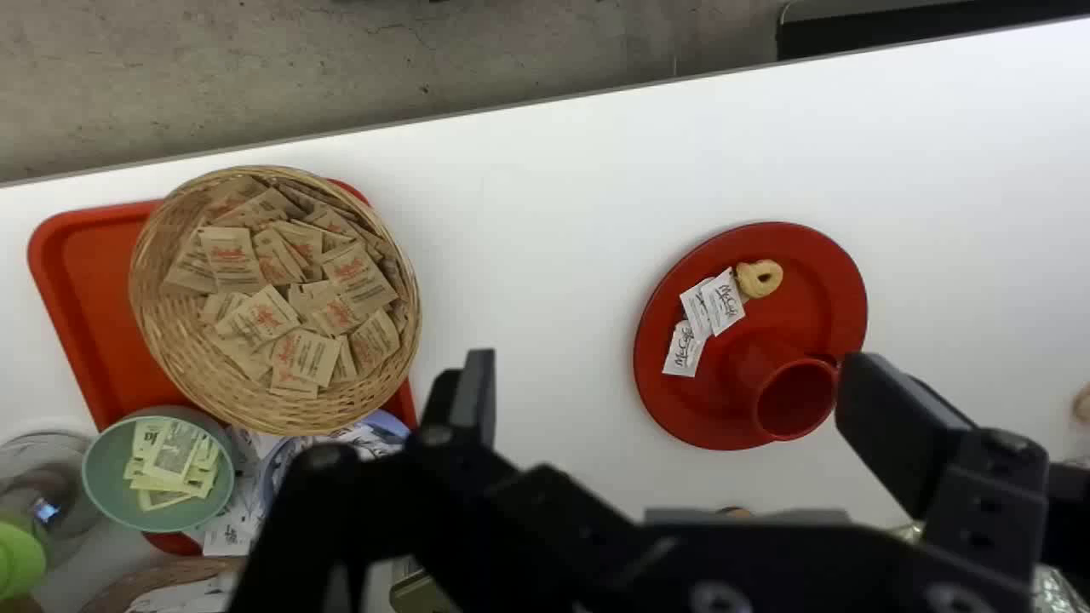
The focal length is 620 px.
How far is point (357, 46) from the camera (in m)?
1.188
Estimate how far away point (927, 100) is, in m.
0.616
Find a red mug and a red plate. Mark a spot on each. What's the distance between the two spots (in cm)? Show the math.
Red mug: at (796, 401), depth: about 65.1 cm
Red plate: at (817, 282), depth: about 65.7 cm
Difference across the image: about 12.7 cm
Depth difference = 65.7 - 65.1 = 0.6 cm
Straight-line distance = sqrt(difference across the image^2 + depth difference^2) = sqrt(12.7^2 + 0.6^2) = 12.7 cm
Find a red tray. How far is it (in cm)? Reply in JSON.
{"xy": [80, 289], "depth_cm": 51.3}
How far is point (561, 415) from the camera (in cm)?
66.0
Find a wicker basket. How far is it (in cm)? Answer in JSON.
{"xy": [401, 340], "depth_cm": 51.2}
